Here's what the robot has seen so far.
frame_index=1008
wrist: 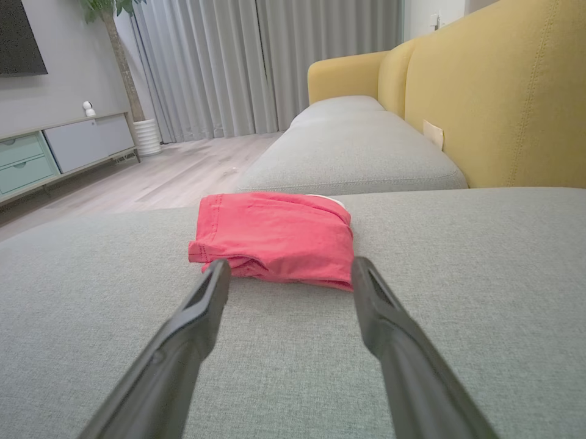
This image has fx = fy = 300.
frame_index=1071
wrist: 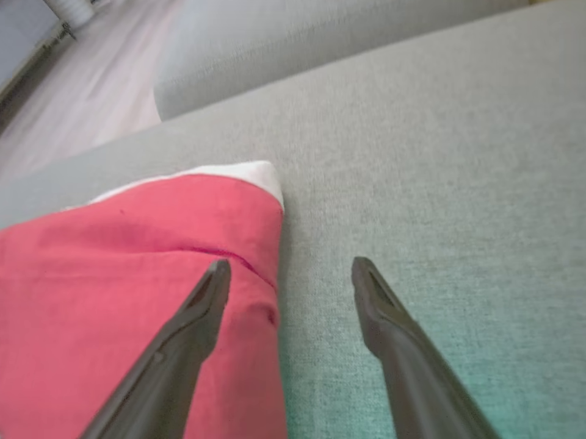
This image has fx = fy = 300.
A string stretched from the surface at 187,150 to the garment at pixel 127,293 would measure 0.16 meters.
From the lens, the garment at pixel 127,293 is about 0.12 meters away.
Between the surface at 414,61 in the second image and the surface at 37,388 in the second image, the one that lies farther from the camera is the surface at 414,61 in the second image.
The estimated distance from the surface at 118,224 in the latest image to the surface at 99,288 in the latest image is 0.03 meters.
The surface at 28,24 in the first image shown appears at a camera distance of 2.28 meters.
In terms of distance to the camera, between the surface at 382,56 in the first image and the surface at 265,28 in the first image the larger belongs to the surface at 265,28 in the first image.
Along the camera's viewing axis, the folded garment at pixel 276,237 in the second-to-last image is 0.26 meters out.
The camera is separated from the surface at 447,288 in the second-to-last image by 0.25 meters.
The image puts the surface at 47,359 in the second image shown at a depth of 0.11 meters.
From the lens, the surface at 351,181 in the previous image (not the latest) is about 0.68 meters away.
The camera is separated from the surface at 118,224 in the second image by 0.13 meters.
